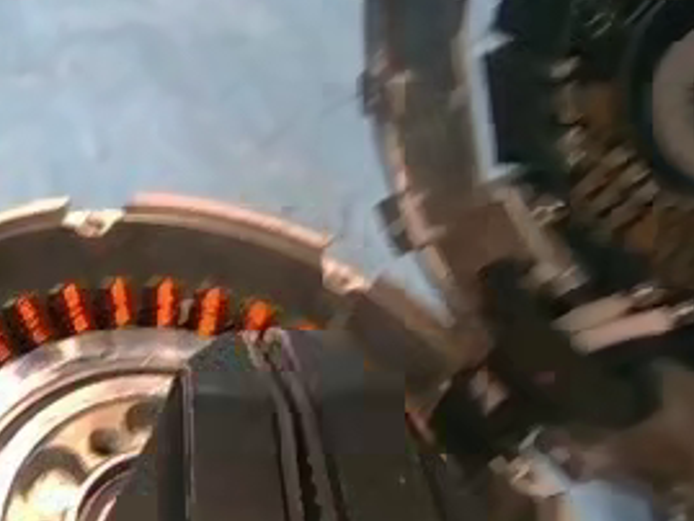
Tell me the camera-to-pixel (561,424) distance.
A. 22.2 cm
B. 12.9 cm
B
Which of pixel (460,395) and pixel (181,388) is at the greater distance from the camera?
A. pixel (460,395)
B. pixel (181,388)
A
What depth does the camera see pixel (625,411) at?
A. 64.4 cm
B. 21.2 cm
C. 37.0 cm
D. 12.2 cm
D
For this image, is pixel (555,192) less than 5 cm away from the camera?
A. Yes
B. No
B
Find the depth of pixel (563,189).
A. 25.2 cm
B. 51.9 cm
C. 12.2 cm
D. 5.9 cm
C
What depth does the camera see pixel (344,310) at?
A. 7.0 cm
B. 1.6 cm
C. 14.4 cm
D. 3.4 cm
C
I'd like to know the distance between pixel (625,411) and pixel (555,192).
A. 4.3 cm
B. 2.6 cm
B
